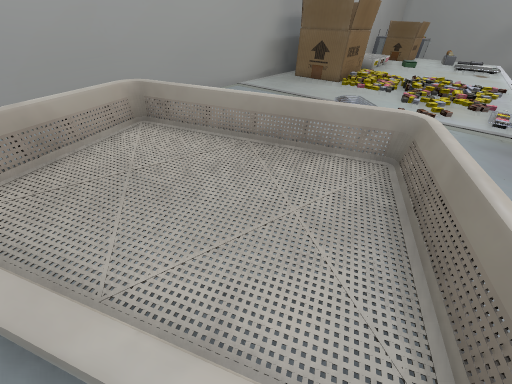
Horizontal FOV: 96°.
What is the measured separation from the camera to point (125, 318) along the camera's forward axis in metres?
0.18

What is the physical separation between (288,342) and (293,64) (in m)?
1.31

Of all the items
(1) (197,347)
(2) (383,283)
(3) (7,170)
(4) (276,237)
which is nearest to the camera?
(1) (197,347)

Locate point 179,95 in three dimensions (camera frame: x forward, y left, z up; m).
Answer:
(0.476, 0.158, 0.199)

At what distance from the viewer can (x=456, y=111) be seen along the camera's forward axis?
0.68 meters

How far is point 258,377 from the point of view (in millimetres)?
152

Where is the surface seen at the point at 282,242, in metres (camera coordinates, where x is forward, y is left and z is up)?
(0.248, -0.028, -0.054)

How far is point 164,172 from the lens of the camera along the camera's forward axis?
0.35 metres

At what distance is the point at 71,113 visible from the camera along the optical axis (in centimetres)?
39.4

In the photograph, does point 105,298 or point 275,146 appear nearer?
point 105,298

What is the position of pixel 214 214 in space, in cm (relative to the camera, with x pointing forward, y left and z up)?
(28.0, 5.0, -2.7)

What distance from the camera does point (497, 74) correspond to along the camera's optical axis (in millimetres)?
1309

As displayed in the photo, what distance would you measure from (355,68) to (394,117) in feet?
2.92

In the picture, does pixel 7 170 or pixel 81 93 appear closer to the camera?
pixel 7 170

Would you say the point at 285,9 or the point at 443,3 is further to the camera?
the point at 443,3

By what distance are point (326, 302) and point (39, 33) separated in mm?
691

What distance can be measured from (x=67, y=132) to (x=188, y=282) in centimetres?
36.6

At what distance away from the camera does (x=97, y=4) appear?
0.51 metres

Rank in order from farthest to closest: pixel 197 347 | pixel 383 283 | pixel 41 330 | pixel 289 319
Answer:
pixel 383 283 → pixel 289 319 → pixel 197 347 → pixel 41 330

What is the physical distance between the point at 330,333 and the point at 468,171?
0.20 metres

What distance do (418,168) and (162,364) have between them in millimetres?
350

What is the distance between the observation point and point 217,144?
0.44 metres

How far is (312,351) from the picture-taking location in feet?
0.54
